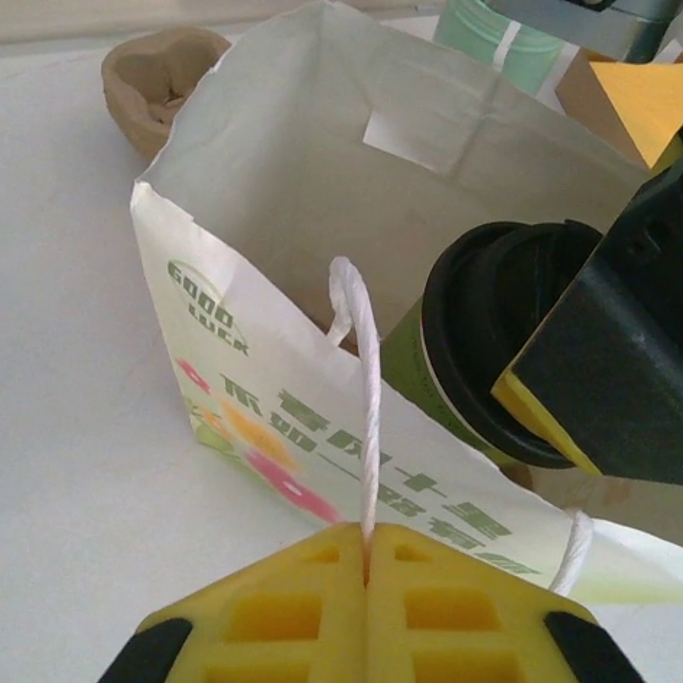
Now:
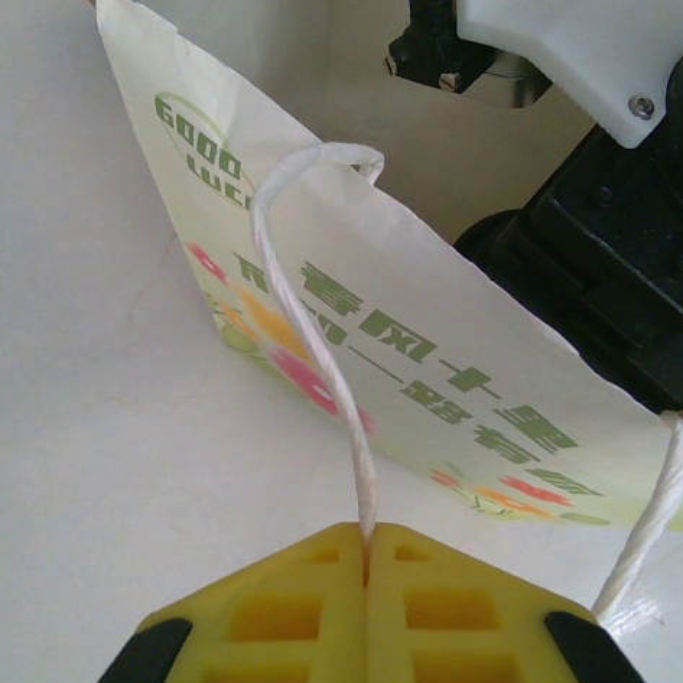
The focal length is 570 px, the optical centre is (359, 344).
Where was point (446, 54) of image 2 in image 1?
moved
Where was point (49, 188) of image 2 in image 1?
[58, 270]
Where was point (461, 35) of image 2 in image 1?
moved
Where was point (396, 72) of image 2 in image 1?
moved
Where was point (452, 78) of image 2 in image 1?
moved
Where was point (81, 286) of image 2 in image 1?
[80, 359]
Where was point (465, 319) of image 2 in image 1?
moved
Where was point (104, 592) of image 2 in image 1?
[78, 654]
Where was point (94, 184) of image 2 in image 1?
[99, 268]
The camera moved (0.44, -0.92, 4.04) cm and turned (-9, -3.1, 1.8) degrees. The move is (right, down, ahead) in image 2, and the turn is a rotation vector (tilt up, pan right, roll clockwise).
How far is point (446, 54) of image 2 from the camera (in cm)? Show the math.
Same point in image 1: it moved, so can't triangulate
Depth ≈ 14.8 cm
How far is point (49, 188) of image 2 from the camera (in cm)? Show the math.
Same point in image 1: (58, 270)
Lens distortion: small
Corrected for the turn = (58, 270) rotated by (9, 3.1, -1.8) degrees = (84, 189)
Parallax in x = 84 − 49 = 35 px
Pixels from centre = 84 − 359 = -275 px
Depth = (focal length × move right − pixels from centre × move ahead) ÷ parallax = (570 × 0.44 − (-275) × 4.04) ÷ 35 = (250.8 − (-1111)) ÷ 35 = 1361.8 ÷ 35 = 38.9 cm
